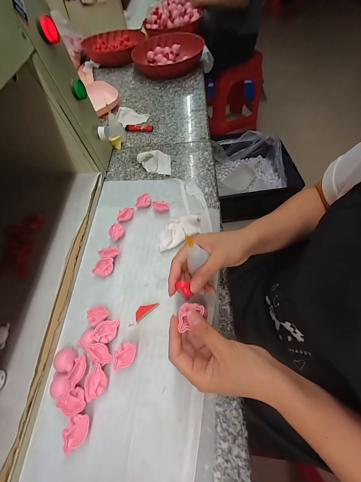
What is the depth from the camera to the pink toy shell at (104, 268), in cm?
32.0
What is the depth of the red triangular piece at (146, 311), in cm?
28.7
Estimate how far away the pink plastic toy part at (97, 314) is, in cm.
28.4
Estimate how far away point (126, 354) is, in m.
0.251
